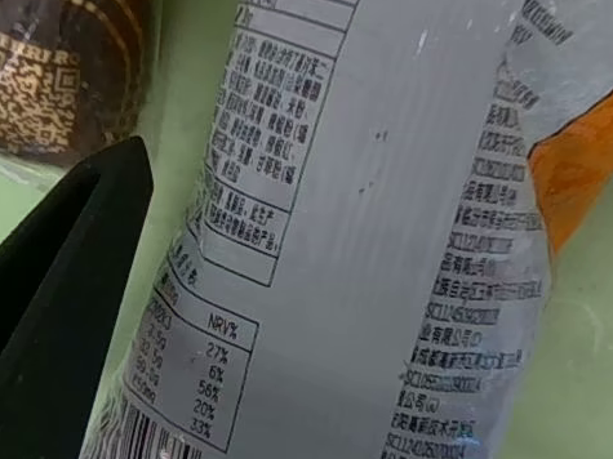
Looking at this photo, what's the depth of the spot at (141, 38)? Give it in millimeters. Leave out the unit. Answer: 150
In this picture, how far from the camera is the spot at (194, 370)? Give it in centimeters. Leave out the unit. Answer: 11.4
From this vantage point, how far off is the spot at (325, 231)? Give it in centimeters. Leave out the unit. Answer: 10.3
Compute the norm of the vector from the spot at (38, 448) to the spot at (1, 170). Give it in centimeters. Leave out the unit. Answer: 10.4
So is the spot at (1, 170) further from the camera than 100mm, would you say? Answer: yep
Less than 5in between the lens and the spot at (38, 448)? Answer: yep
